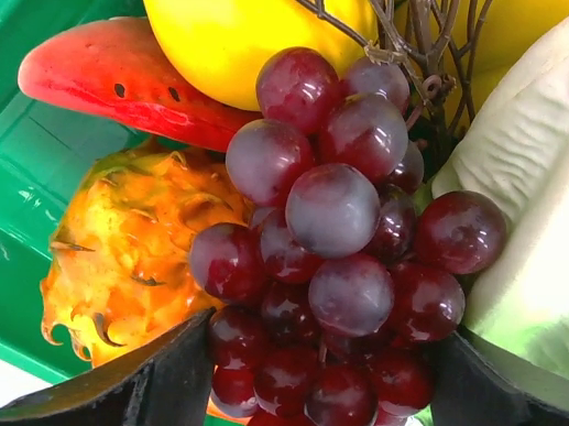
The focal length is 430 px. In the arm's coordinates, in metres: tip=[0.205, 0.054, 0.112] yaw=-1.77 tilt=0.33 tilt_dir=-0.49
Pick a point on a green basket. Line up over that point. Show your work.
Green basket: pixel (29, 150)
Spot straight below the gripper: (318, 315)
Offset right in the picture ~ -0.133 m
Offset up in the picture ~ 0.031 m
Picture right, in the arm's axes = (cos(yaw), sin(yaw)) = (cos(-1.77), sin(-1.77)) = (-0.198, -0.980)
Picture up, in the arm's axes = (-sin(yaw), cos(yaw)) = (0.980, -0.198)
Move = offset right * picture right + offset up * picture up = -0.133 * (-0.198, -0.980) + 0.031 * (0.980, -0.198) = (0.057, 0.124) m
New position = tip + move = (0.205, 0.054) + (0.057, 0.124) = (0.262, 0.178) m
Length of the move = sqrt(0.057**2 + 0.124**2) = 0.136 m
Lined up before the move (within 0.02 m)? 0.136 >= 0.02, so no
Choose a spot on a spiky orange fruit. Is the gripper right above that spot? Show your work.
Spiky orange fruit: pixel (120, 286)
Spot straight below the gripper: (318, 315)
Offset right in the picture ~ -0.064 m
Offset up in the picture ~ 0.015 m
Picture right, in the arm's axes = (cos(yaw), sin(yaw)) = (cos(-1.77), sin(-1.77)) = (-0.198, -0.980)
Picture up, in the arm's axes = (-sin(yaw), cos(yaw)) = (0.980, -0.198)
Move = offset right * picture right + offset up * picture up = -0.064 * (-0.198, -0.980) + 0.015 * (0.980, -0.198) = (0.027, 0.060) m
New position = tip + move = (0.205, 0.054) + (0.027, 0.060) = (0.232, 0.114) m
Length of the move = sqrt(0.027**2 + 0.060**2) = 0.066 m
Lined up (within 0.02 m)? 0.066 >= 0.02, so no
